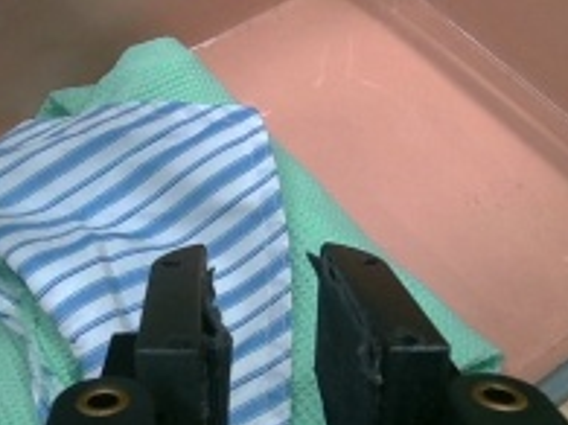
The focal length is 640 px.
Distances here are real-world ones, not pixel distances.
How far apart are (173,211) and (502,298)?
0.350 ft

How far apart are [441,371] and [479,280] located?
0.142 meters

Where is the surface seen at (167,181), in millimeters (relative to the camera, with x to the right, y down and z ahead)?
(-35, -9, 187)

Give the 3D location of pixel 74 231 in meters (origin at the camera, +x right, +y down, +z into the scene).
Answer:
(-0.061, 0.005, 0.180)

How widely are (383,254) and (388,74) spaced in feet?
0.276

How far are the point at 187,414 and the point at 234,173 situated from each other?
121mm

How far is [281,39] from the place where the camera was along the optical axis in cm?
26.7

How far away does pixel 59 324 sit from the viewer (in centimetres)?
16.2

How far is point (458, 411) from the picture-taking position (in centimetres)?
6.9

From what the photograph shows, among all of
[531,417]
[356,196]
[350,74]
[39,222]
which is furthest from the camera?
[350,74]

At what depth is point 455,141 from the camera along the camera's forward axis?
0.240 m

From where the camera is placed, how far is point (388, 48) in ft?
0.868

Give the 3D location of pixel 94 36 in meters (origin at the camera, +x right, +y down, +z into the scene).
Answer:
(-0.070, -0.065, 0.231)

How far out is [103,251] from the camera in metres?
0.176

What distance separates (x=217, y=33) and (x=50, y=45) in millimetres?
72

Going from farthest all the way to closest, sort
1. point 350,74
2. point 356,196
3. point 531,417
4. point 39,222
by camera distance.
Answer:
point 350,74
point 356,196
point 39,222
point 531,417

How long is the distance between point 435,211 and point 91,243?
0.381 ft

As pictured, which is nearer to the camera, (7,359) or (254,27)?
(7,359)

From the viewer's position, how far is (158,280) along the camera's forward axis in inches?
3.47

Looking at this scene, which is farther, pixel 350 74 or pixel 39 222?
pixel 350 74

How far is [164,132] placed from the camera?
19.2 cm

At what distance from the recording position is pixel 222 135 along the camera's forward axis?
19.2 centimetres

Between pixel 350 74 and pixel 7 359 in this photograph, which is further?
pixel 350 74
